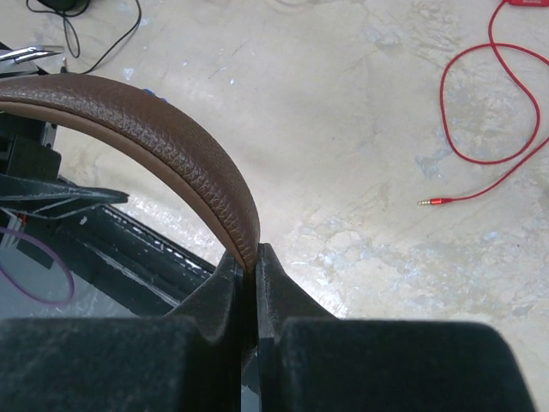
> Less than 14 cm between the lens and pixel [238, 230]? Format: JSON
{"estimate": true}
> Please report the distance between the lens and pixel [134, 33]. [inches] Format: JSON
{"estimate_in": 20.1}
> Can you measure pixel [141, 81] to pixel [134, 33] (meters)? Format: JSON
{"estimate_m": 0.067}
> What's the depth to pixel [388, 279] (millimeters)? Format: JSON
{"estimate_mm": 480}
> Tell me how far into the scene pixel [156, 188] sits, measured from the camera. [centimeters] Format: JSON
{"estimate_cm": 51.8}
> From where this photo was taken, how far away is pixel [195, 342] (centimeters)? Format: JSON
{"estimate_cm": 3.7}
